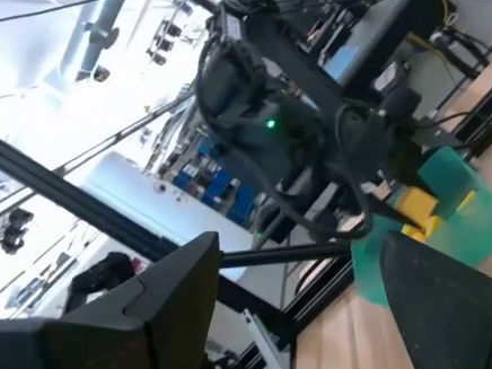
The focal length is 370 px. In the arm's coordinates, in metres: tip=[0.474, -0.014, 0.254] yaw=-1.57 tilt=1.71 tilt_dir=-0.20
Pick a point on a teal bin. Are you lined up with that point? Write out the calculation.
Teal bin: pixel (481, 226)
Going straight down, the gripper lands: below the image
Gap right in the image ≈ 0.078 m
Gap up in the image ≈ 0.259 m
Image right, in the arm's axes = (cos(yaw), sin(yaw)) = (cos(-1.57), sin(-1.57)) = (0.001, -1.000)
Image up, in the arm's axes = (-sin(yaw), cos(yaw)) = (1.000, 0.001)
Move = gap right × image right + gap up × image up = 0.078 × (0.001, -1.000) + 0.259 × (1.000, 0.001) = (0.259, -0.078) m
New position = tip + move = (0.474, -0.014) + (0.259, -0.078) = (0.733, -0.092) m
Distance to move = √(0.259² + (-0.078)²) = 0.270 m
Lined up (within 0.02 m)? 0.270 ≥ 0.02, so no
